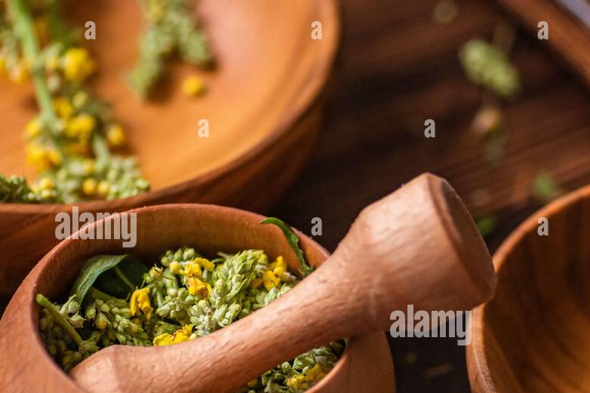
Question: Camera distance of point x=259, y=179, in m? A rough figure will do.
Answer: 0.49

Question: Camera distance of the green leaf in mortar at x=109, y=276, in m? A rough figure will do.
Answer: 0.44

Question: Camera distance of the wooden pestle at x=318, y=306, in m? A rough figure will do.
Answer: 0.41

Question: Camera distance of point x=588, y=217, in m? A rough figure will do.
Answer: 0.51

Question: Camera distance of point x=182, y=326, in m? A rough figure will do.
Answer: 0.44

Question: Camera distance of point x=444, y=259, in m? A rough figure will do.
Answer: 0.39

